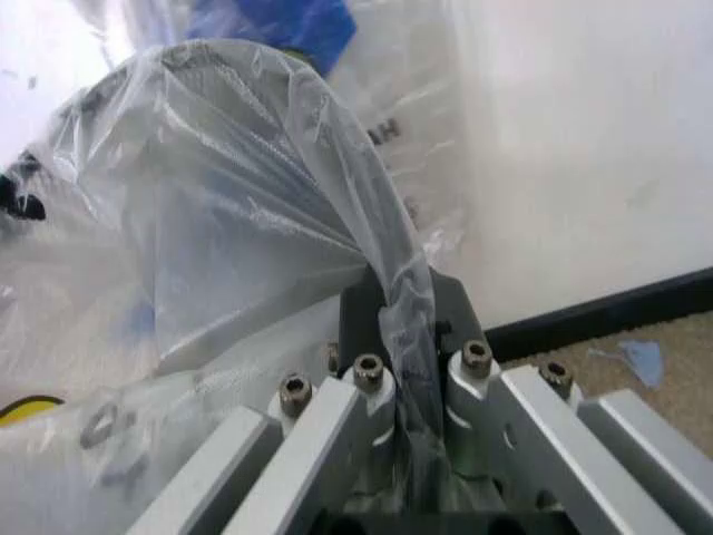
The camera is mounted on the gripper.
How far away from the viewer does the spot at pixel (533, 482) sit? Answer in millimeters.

71

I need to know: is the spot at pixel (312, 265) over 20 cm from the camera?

no

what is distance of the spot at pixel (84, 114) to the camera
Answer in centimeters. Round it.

15

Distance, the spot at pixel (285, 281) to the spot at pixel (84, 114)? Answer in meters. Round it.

0.10

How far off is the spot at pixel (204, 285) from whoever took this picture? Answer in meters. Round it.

0.17

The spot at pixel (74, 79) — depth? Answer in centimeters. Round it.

35

